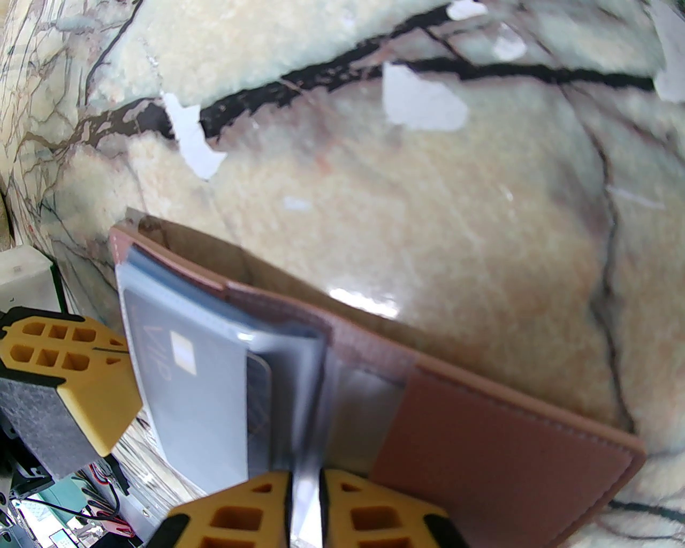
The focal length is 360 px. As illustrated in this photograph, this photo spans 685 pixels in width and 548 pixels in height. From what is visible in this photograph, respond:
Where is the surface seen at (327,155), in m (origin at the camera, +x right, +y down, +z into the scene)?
(0.003, -0.022, 0.064)

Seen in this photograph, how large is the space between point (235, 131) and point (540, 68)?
6.3 centimetres

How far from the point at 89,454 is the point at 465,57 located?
0.15 metres

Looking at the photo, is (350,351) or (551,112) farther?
(350,351)

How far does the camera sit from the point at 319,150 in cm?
6.4

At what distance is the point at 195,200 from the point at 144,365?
0.173ft

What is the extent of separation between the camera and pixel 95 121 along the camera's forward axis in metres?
0.11

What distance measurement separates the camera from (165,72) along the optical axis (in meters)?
0.08

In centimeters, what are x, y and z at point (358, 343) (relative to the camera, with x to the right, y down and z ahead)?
(1.0, 1.3, 7.0)

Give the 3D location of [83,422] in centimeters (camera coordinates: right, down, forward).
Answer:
(-7.6, 4.9, 9.4)

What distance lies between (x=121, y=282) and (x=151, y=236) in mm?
18

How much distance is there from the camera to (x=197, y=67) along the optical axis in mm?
74

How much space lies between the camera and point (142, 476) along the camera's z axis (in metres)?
0.23

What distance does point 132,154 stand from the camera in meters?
0.10

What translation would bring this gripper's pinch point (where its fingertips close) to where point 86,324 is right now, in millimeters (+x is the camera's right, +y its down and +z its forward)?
(-94, -29, 36)

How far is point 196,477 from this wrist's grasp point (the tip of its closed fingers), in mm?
57

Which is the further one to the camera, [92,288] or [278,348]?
[92,288]

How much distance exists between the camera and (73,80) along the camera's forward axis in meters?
0.11

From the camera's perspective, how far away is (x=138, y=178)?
10.0 centimetres

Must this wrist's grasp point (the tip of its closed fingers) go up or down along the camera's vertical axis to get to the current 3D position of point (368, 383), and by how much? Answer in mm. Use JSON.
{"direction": "up", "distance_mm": 27}

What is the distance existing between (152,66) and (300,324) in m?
0.08

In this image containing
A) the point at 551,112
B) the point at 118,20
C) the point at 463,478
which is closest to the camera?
the point at 551,112

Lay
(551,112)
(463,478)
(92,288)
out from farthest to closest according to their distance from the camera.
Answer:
(92,288)
(463,478)
(551,112)

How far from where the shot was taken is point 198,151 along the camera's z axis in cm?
8.2

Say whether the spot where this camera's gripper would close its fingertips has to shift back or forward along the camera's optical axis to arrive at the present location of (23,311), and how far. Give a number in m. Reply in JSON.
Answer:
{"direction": "forward", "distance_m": 0.027}

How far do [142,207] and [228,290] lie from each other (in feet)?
0.15

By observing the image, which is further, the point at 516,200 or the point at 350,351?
the point at 350,351
